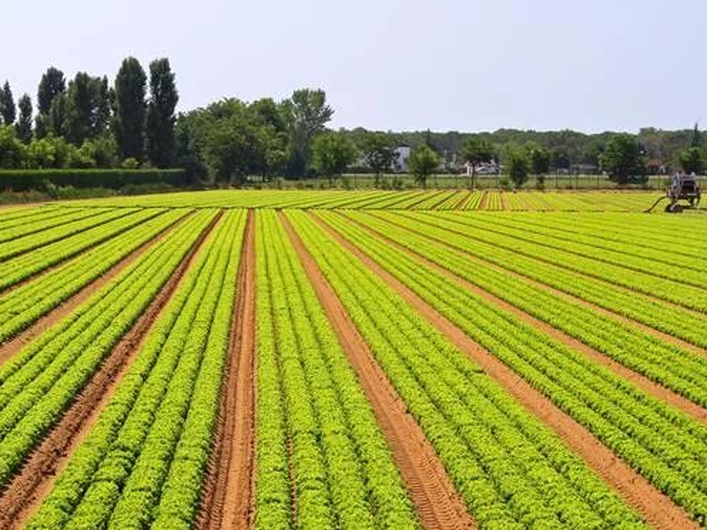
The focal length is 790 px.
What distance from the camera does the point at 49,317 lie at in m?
24.2

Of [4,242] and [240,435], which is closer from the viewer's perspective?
[240,435]

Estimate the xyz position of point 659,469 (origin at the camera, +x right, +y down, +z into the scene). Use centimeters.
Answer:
(497, 335, 1335)

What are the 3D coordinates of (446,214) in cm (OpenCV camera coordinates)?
(854, -464, 7464)

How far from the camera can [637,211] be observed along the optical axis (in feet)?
258

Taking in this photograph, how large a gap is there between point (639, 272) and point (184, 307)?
21213mm

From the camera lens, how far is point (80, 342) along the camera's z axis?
65.9 ft

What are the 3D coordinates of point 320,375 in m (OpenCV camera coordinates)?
(-0.77, 2.50, 17.88)

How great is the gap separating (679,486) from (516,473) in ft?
8.12

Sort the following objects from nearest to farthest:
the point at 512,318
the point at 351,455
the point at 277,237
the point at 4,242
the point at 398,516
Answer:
the point at 398,516
the point at 351,455
the point at 512,318
the point at 4,242
the point at 277,237

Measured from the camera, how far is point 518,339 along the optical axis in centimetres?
2247

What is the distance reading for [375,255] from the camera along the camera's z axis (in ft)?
136

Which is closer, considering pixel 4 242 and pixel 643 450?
pixel 643 450

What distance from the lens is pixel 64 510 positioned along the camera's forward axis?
428 inches

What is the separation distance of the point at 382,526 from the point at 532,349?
1134 cm

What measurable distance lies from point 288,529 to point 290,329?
12177 mm

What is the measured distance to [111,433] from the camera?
13.9 m

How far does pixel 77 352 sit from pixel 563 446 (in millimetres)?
11726

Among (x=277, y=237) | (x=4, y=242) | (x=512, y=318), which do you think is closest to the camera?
(x=512, y=318)

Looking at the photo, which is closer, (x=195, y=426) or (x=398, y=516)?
(x=398, y=516)

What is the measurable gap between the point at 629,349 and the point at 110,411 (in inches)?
542

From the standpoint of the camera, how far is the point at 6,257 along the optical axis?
3564 centimetres

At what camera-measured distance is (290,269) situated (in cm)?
3487
